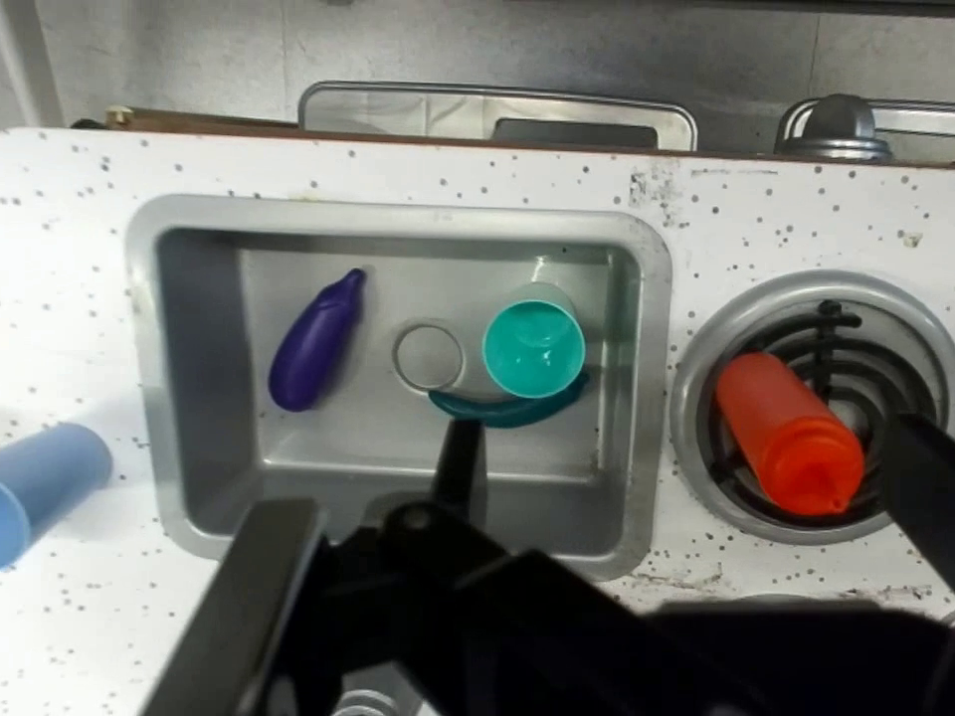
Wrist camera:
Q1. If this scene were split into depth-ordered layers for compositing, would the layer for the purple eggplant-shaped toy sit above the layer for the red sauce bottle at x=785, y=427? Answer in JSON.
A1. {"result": "no"}

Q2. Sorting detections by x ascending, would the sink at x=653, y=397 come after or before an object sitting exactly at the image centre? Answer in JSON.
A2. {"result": "after"}

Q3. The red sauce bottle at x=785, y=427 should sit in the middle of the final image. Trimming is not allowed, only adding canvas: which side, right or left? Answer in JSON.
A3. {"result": "right"}

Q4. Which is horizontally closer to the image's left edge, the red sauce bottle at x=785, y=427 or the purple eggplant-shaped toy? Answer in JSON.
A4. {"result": "the purple eggplant-shaped toy"}

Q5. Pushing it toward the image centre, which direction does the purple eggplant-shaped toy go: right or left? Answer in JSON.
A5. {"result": "right"}

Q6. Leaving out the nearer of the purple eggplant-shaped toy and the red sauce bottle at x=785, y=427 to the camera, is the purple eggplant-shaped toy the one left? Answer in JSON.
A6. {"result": "yes"}

